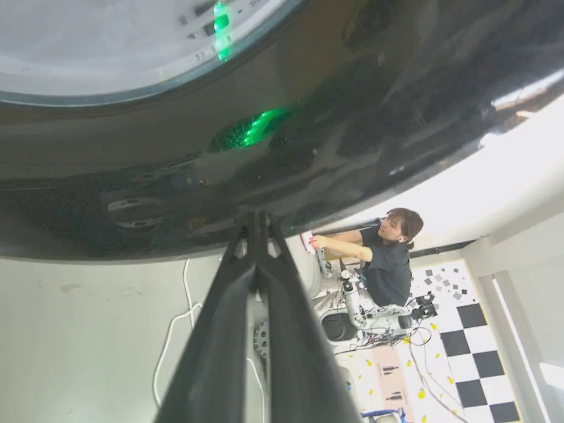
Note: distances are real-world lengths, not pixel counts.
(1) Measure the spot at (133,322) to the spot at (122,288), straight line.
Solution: I get 9.6 cm.
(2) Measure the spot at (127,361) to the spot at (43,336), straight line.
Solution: I get 24.1 cm.
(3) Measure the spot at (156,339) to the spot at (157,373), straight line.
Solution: I get 8.6 cm.
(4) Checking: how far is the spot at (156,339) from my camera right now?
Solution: Roughly 79.5 cm from the viewpoint.
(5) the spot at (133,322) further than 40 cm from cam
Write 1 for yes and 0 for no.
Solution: 1
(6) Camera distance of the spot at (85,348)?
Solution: It's roughly 56.5 cm from the lens.
